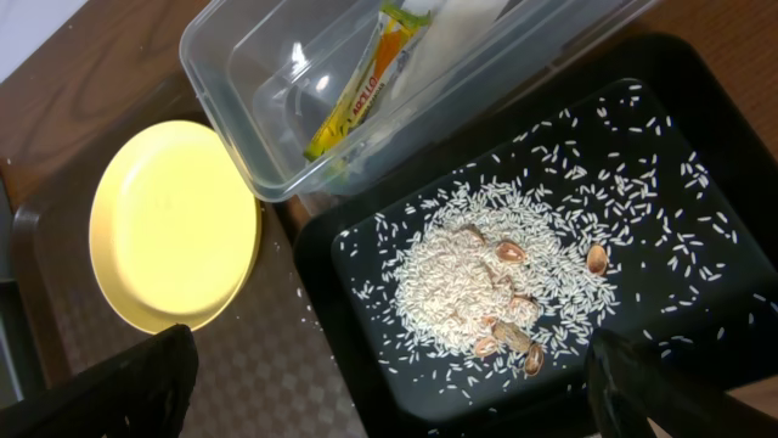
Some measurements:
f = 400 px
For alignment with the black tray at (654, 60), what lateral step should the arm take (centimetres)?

It comes to 16.5 cm right.

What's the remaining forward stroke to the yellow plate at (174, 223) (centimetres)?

That'd be 24.9 cm.

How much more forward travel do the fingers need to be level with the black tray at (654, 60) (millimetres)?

I'd say 190 mm.

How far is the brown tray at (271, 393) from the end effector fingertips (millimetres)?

263 mm.

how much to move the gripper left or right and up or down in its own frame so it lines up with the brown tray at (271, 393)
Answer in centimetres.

The gripper should go 9.3 cm left and 19.0 cm down.

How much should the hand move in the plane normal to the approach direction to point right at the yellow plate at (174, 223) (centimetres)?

It's 19.4 cm left and 8.2 cm down.

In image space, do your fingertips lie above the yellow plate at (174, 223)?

No.

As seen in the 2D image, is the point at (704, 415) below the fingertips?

Yes.

